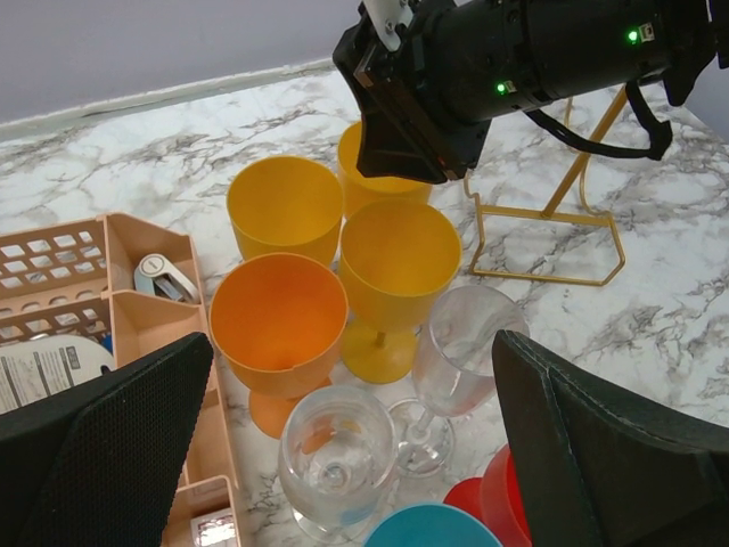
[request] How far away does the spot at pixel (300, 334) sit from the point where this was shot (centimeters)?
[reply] Approximately 37.6 cm.
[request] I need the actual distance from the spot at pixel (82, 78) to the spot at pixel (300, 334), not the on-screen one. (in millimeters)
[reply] Approximately 476 mm.
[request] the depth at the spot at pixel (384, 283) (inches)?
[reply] Approximately 15.1 in.
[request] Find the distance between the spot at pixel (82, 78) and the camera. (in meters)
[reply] Approximately 0.611 m.
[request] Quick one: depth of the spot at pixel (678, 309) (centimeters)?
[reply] Approximately 52.3 cm.
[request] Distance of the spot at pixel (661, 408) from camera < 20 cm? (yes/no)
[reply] Yes.
